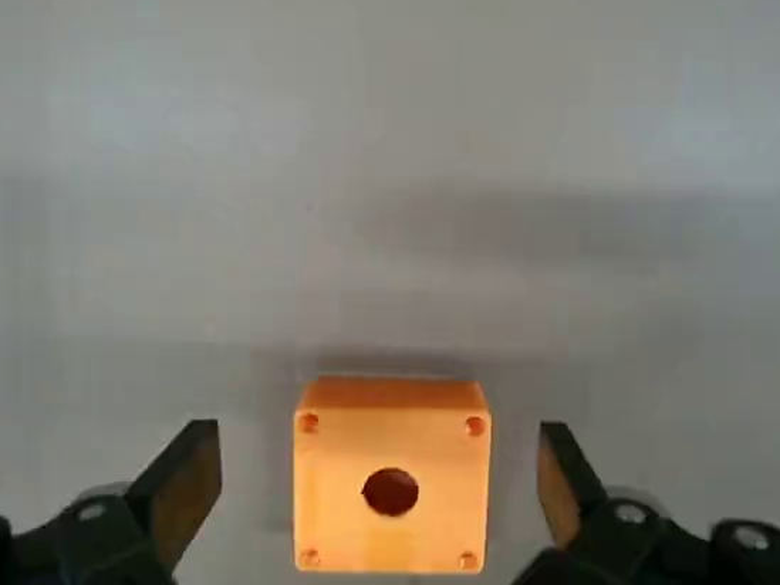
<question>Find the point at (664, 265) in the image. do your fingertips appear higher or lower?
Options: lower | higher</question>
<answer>lower</answer>
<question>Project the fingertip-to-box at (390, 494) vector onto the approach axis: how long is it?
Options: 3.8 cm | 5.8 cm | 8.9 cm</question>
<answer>5.8 cm</answer>
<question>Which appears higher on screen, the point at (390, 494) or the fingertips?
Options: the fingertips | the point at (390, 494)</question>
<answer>the fingertips</answer>
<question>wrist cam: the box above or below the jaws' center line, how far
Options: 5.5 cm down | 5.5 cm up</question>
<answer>5.5 cm down</answer>
